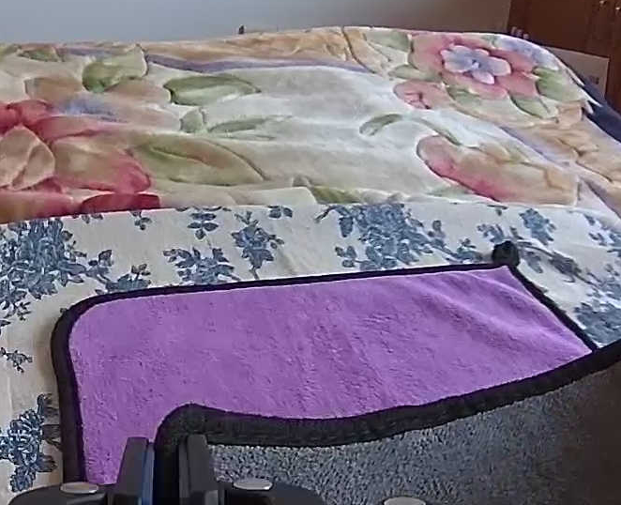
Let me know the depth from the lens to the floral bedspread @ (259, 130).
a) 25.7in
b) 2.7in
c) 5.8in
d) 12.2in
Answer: a) 25.7in
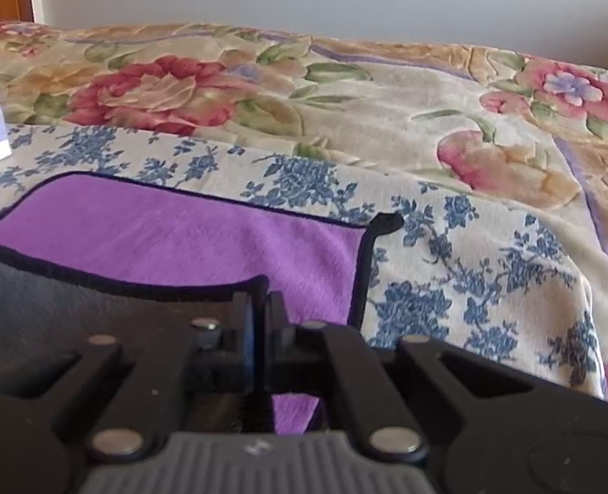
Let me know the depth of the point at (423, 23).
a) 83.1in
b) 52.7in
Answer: b) 52.7in
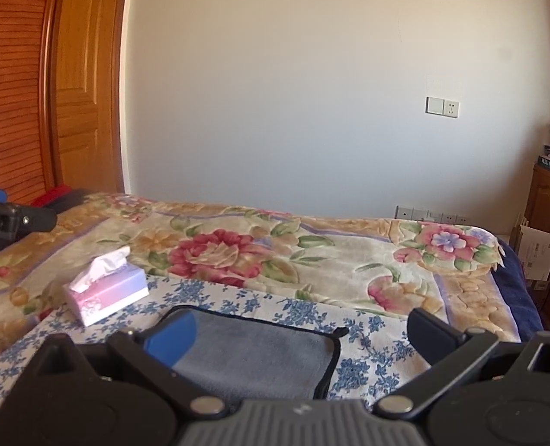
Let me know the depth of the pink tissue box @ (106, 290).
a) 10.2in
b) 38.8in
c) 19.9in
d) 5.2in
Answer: c) 19.9in
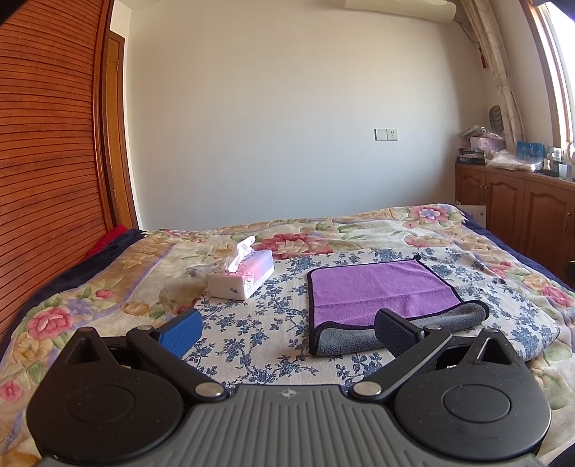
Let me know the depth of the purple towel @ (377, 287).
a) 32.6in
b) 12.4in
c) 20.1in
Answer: c) 20.1in
